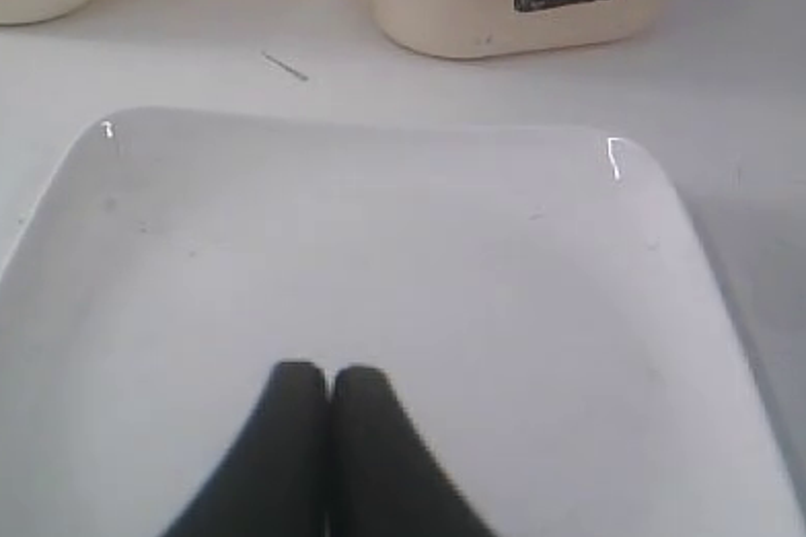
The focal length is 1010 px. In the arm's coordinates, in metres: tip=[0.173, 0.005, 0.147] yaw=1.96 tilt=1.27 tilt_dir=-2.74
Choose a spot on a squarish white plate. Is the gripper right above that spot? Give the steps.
Squarish white plate: pixel (352, 243)
Spot straight below the gripper: below the image
Error right in the image ≈ 0.008 m
Error up in the image ≈ 0.222 m
Image right, in the arm's axes = (cos(yaw), sin(yaw)) = (cos(1.96), sin(1.96)) = (-0.379, 0.925)
Image up, in the arm's axes = (-sin(yaw), cos(yaw)) = (-0.925, -0.379)
Move = error right × image right + error up × image up = 0.008 × (-0.379, 0.925) + 0.222 × (-0.925, -0.379) = (-0.208, -0.077) m
New position = tip + move = (0.173, 0.005) + (-0.208, -0.077) = (-0.035, -0.072) m
Distance to move = √((-0.208)² + (-0.077)²) = 0.222 m
Lined up (within 0.02 m)? 0.222 ≥ 0.02, so no
